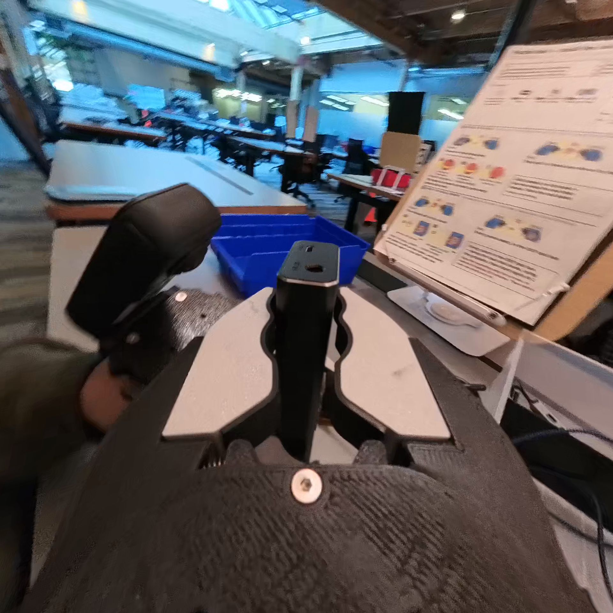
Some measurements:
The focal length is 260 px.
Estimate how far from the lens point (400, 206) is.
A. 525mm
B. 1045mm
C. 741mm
A
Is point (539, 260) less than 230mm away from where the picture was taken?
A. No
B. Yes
A
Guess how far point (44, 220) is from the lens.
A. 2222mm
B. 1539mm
A
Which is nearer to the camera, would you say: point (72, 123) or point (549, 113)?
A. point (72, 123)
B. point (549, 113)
B
